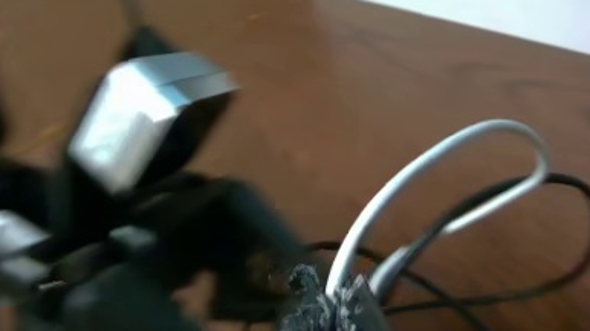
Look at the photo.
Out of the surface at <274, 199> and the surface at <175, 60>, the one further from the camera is the surface at <274, 199>.
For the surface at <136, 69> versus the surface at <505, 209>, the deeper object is the surface at <505, 209>.
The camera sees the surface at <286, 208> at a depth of 22.1 inches.
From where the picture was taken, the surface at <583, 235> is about 16.1 inches away.
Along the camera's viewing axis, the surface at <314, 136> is 25.4 inches out.
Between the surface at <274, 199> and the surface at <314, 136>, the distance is 4.4 inches.
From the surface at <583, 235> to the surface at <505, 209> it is 2.7 inches.
